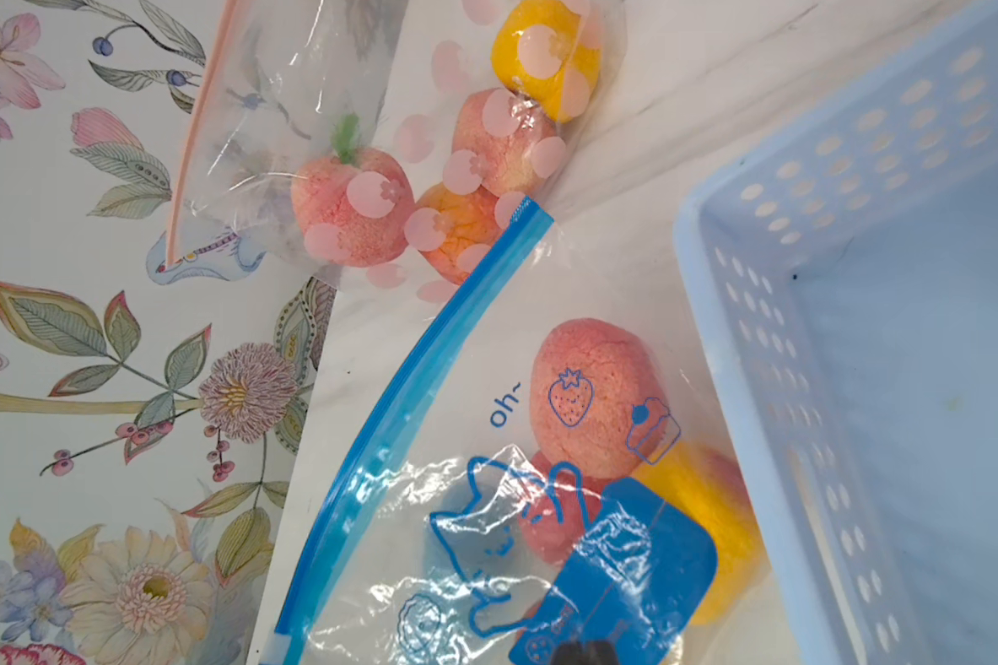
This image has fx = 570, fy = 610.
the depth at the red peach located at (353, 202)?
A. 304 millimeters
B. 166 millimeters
A. 304 millimeters
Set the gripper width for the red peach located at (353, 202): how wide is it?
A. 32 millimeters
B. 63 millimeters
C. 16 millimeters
B. 63 millimeters
